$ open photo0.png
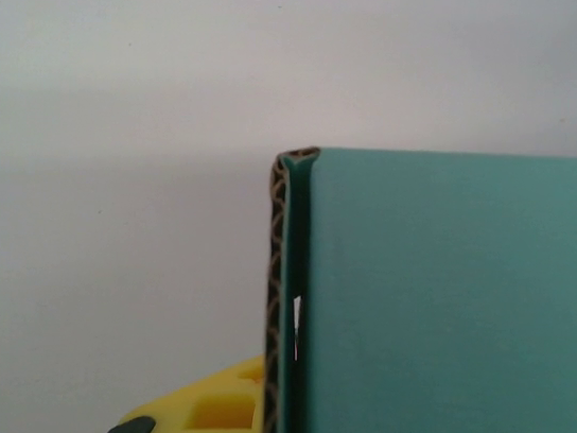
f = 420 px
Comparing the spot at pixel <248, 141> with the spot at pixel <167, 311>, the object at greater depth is the spot at pixel <248, 141>.
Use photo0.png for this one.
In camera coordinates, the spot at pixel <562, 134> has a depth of 31cm.
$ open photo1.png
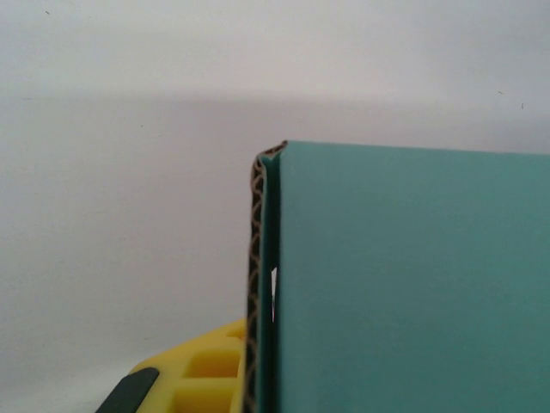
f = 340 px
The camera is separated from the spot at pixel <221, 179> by 20cm.
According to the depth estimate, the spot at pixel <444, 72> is 32cm from the camera.
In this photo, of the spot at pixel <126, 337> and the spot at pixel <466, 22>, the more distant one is the spot at pixel <466, 22>.
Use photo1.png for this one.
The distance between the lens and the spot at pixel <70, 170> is 18cm.
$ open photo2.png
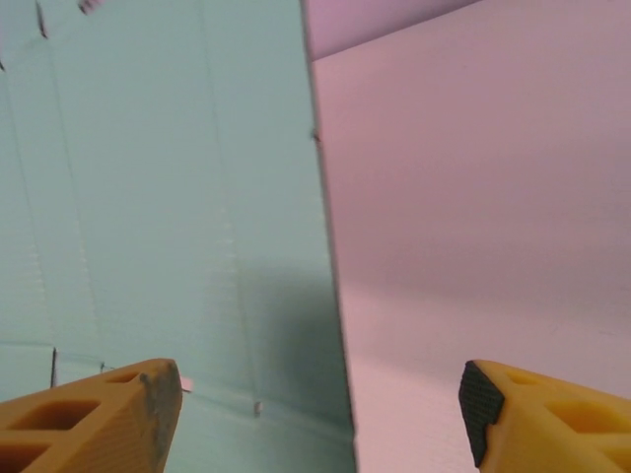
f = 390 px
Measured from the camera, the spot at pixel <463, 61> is 44cm away.
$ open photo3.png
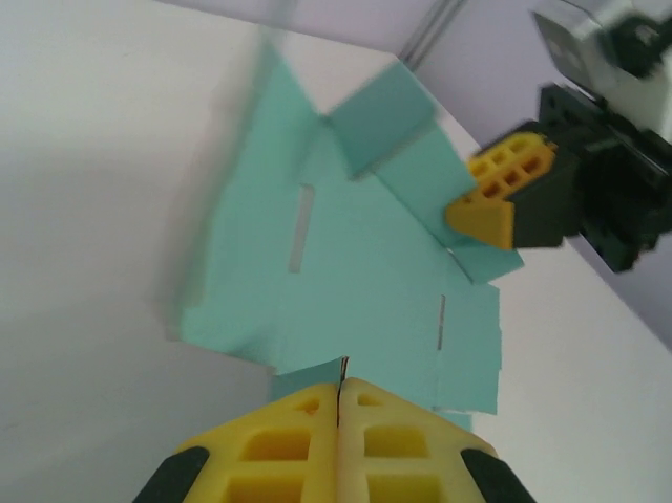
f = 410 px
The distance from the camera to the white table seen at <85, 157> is 26cm.
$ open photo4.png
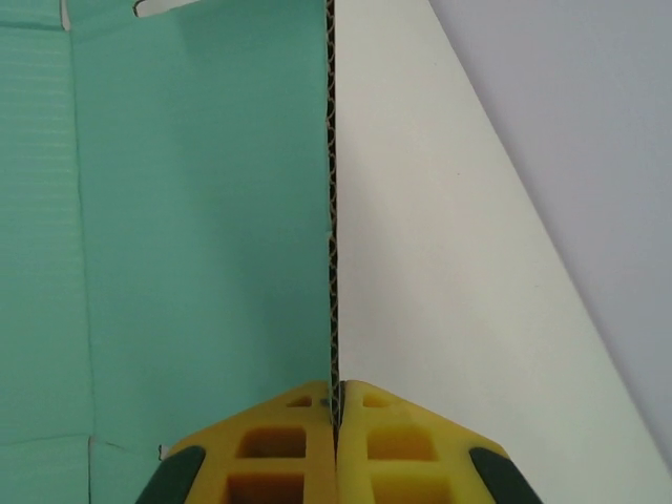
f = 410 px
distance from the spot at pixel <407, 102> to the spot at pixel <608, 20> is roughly 19cm
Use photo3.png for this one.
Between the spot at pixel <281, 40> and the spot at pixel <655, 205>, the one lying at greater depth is the spot at pixel <281, 40>.
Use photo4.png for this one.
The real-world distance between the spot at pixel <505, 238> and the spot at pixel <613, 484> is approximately 24cm.
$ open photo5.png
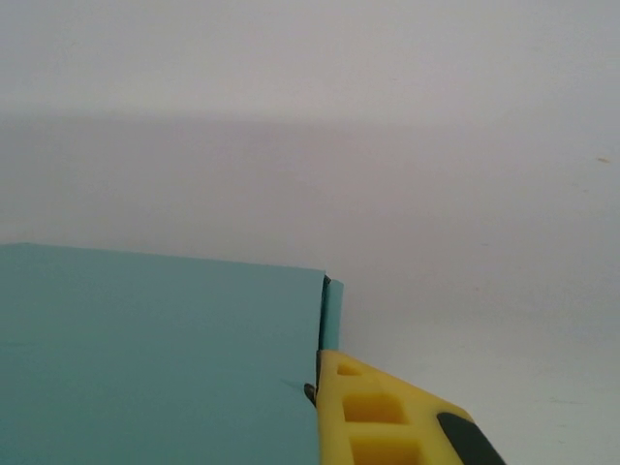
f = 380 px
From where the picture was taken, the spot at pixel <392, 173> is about 21cm away.
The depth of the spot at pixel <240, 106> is 22cm.
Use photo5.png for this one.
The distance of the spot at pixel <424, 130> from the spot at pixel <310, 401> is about 18cm.
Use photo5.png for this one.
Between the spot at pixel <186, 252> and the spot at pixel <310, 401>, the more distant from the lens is the spot at pixel <186, 252>.
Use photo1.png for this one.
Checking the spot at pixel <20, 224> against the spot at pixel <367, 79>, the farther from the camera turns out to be the spot at pixel <367, 79>.
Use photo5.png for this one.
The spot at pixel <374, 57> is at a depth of 23cm.
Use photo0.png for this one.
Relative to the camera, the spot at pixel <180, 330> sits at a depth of 16cm.
